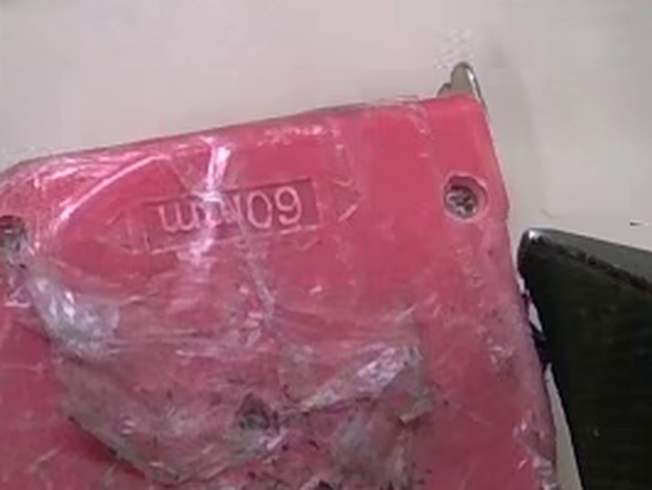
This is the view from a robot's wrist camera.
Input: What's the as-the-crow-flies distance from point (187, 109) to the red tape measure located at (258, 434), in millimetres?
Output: 40 millimetres
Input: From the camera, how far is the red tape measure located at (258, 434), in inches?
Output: 3.5 inches
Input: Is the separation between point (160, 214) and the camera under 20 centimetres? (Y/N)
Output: Y
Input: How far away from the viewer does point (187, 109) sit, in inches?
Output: 4.3 inches
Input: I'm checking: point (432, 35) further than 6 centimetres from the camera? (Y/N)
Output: Y
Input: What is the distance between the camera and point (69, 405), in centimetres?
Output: 8.6 centimetres
